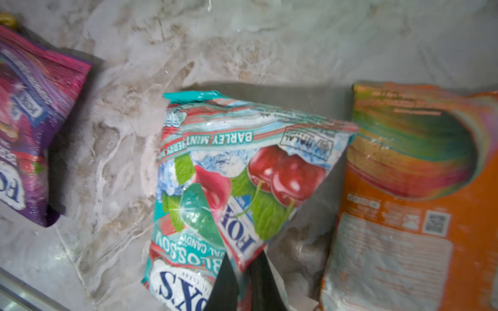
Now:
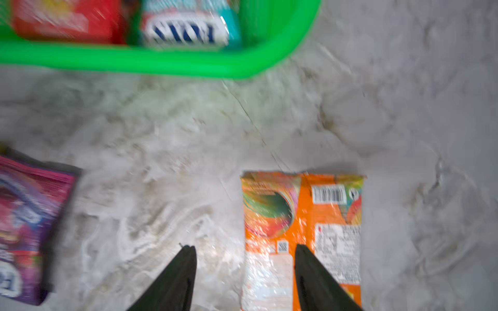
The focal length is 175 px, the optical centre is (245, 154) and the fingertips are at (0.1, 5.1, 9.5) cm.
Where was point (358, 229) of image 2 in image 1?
out of view
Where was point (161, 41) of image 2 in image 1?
out of view
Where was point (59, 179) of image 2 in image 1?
[72, 66]
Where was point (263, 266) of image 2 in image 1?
[384, 251]
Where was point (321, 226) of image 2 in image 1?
out of view
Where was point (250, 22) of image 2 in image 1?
out of view
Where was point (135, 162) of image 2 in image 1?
[173, 54]
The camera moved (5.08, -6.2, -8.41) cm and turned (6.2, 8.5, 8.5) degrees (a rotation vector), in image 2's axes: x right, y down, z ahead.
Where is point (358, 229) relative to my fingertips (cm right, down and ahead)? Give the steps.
Match in image 1: out of view, so can't triangulate
Depth ~ 18.9 cm
Right of the camera ~ 12.3 cm
Down from the camera ~ 7.6 cm
From the fingertips = (right, down, depth) - fingertips = (12.3, 7.6, 18.9) - (0.1, 5.1, 9.5) = (12.2, 2.5, 9.4) cm
If I closed now, would that point be between the fingertips? no
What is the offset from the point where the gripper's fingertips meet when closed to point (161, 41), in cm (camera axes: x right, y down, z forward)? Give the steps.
Match in image 1: out of view, so can't triangulate
Depth ~ 19.9 cm
Right of the camera ~ -9.6 cm
Down from the camera ~ -12.0 cm
From the fingertips = (right, down, depth) - fingertips = (-9.6, -12.0, 19.9) - (0.1, 5.1, 9.5) = (-9.7, -17.1, 10.4) cm
If I closed now, would that point be between the fingertips? no
